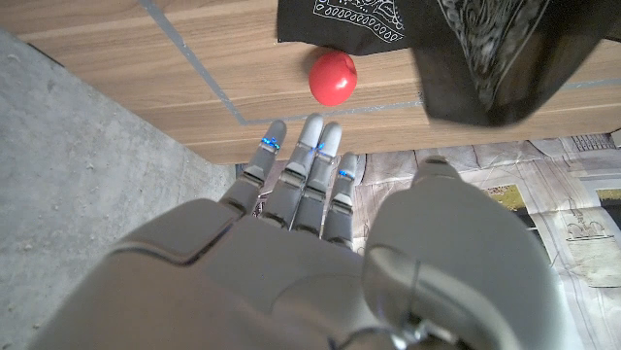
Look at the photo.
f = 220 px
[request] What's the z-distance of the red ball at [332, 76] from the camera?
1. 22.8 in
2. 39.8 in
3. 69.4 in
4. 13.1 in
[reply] 4. 13.1 in
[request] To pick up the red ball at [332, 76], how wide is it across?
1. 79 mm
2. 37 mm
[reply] 1. 79 mm
